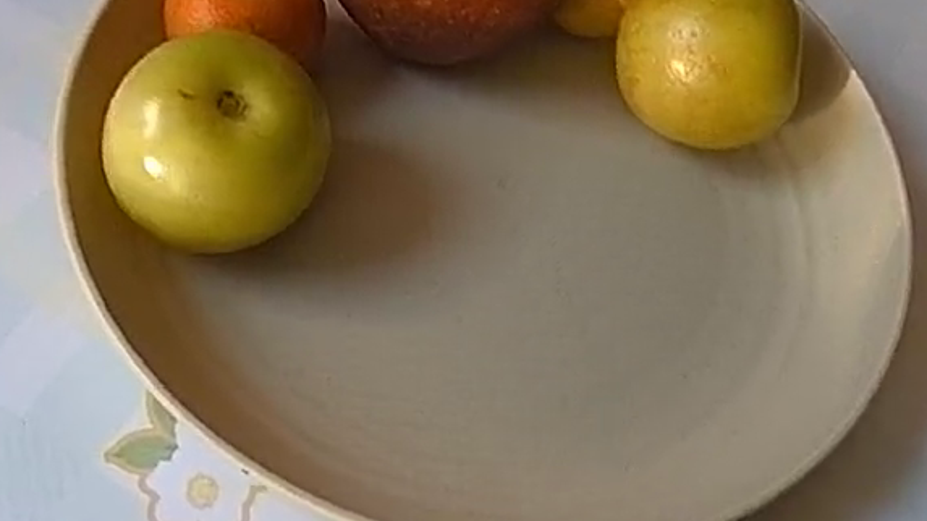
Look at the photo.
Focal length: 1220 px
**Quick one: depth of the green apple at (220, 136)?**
~23.3 centimeters

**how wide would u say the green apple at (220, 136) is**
~4.5 centimeters

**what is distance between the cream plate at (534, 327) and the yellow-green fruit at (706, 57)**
~7.4 centimeters

